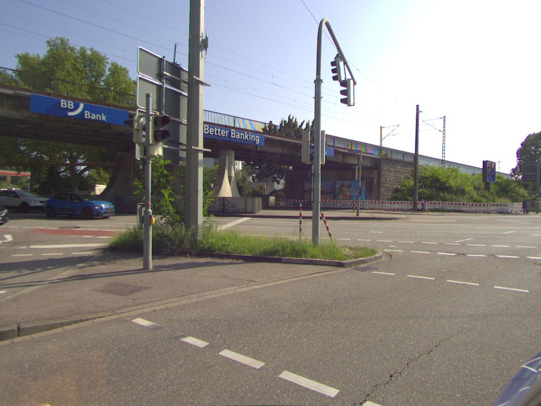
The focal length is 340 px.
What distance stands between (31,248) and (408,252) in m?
10.3

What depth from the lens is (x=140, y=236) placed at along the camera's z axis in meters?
9.17

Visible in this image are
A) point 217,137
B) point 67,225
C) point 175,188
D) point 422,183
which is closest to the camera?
point 175,188

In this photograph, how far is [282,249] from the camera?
8252 millimetres

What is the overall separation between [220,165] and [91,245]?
16.7 meters

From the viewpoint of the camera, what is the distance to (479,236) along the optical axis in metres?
12.5

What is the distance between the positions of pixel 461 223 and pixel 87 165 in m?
54.4

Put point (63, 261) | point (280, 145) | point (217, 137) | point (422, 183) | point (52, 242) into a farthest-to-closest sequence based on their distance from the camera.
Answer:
point (422, 183), point (280, 145), point (217, 137), point (52, 242), point (63, 261)

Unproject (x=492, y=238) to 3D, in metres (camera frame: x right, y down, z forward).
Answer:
(7.77, 1.21, 11.96)

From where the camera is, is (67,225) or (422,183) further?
(422,183)

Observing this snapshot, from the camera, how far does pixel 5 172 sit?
7027cm

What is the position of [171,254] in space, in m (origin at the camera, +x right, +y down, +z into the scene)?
(-2.50, 1.24, 8.38)

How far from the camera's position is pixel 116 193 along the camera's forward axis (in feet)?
90.7

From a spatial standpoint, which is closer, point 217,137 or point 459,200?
point 217,137

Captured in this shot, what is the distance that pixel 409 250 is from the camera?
9393 mm

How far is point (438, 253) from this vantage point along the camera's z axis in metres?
8.95

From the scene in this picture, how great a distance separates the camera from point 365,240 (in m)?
11.2

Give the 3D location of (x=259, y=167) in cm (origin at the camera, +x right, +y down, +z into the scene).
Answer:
(-196, -586, 5759)

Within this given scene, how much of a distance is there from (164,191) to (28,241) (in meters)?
6.01

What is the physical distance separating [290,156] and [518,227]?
21.5 meters

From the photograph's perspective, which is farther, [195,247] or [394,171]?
[394,171]

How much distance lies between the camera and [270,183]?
213ft

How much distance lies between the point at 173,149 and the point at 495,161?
1983 inches
